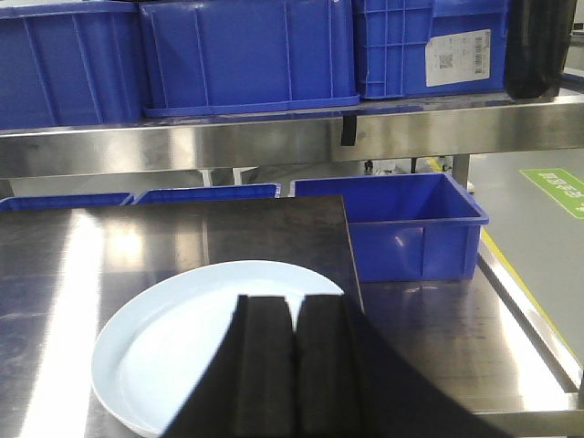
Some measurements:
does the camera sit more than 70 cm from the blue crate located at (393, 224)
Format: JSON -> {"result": true}
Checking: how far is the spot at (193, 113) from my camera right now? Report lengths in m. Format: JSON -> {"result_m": 0.737}
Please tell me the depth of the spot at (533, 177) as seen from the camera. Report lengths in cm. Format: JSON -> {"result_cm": 234.8}
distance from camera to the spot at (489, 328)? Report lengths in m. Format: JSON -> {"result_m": 0.981}
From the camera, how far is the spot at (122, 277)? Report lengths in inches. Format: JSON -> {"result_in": 17.3}
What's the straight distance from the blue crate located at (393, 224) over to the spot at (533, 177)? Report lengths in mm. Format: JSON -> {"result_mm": 1628}
